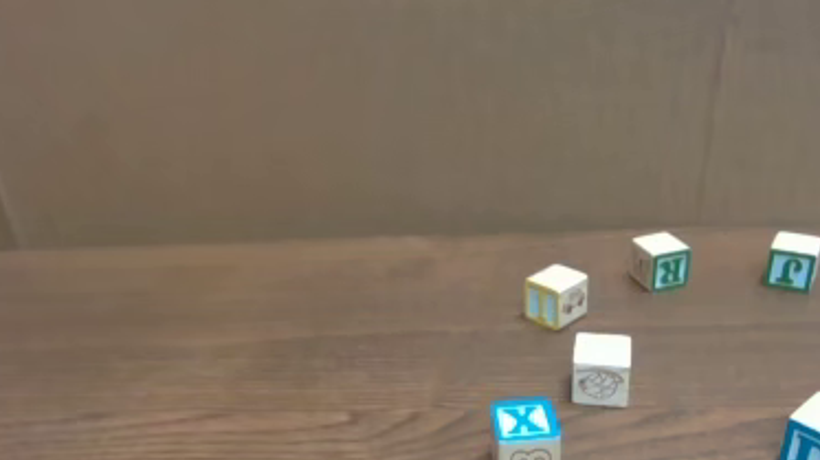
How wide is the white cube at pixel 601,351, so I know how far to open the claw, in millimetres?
30 mm.
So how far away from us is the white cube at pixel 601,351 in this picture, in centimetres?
38.7 cm.
